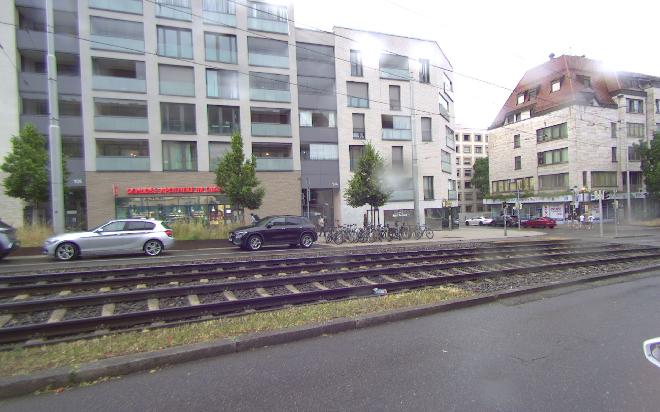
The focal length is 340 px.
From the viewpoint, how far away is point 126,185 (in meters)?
25.3

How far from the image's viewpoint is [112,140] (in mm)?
26660

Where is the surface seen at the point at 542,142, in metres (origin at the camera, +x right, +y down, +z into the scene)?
(29.14, -8.71, 46.87)

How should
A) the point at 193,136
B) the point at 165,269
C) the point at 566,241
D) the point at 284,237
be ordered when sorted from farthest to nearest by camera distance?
the point at 193,136 > the point at 566,241 > the point at 284,237 > the point at 165,269

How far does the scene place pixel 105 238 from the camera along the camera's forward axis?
12.6m

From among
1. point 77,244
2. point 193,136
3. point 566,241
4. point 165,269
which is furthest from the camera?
point 193,136

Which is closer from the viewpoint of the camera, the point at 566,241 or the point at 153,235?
the point at 153,235

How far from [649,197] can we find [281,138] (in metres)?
46.6

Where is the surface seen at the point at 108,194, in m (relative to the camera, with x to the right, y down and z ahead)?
(-16.47, -0.98, 24.87)

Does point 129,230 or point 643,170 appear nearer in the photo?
point 129,230

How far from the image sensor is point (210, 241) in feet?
56.1

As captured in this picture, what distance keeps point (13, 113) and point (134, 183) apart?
27.7 feet

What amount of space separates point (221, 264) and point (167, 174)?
19469 mm

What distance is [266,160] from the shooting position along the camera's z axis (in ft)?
94.6

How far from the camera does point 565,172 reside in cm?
4396

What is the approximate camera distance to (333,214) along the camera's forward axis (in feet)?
107

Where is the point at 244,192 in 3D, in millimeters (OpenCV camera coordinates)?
(-5290, -939, 20417)

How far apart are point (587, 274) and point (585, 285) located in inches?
38.6

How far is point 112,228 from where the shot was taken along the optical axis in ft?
42.0

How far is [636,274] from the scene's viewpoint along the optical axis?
27.0 ft

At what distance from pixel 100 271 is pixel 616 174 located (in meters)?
58.2

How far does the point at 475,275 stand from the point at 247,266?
6.11 meters

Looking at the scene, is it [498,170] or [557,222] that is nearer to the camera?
[557,222]
